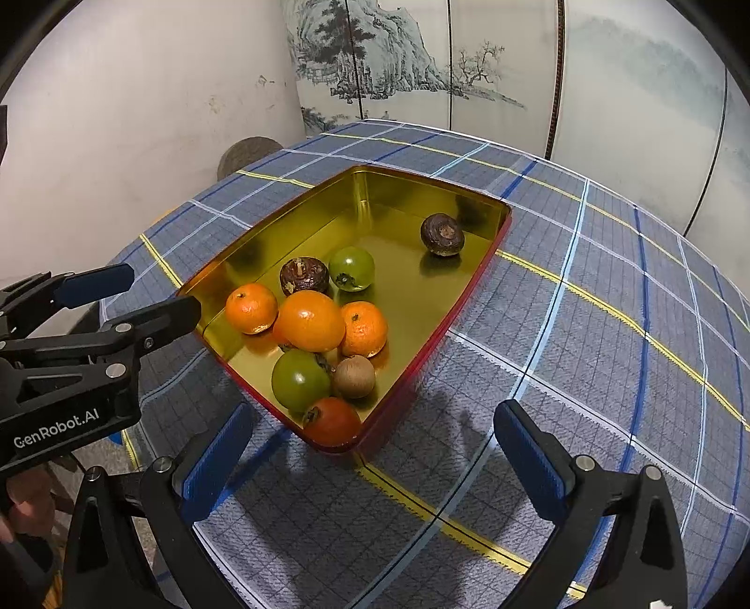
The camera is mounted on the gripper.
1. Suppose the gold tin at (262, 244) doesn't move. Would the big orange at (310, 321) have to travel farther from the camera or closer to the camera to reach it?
farther
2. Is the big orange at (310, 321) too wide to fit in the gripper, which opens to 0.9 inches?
yes
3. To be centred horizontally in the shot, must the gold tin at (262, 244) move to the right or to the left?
right
